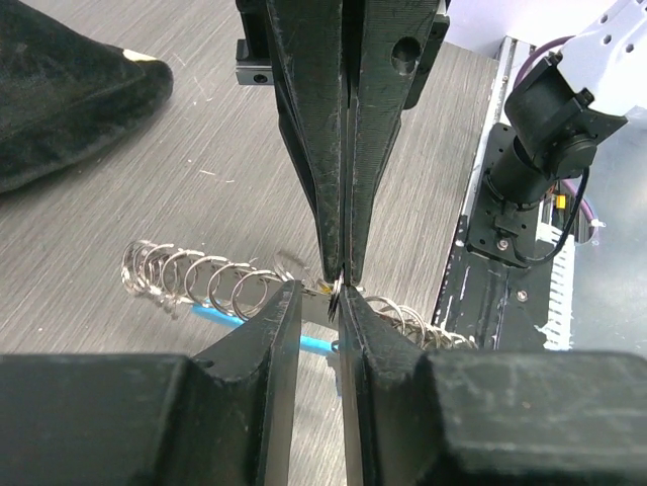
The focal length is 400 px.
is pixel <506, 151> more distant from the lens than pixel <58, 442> Yes.
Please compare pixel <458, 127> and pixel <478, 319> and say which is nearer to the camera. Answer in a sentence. Pixel <478, 319> is closer.
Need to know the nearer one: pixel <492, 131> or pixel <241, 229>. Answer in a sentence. Pixel <241, 229> is closer to the camera.
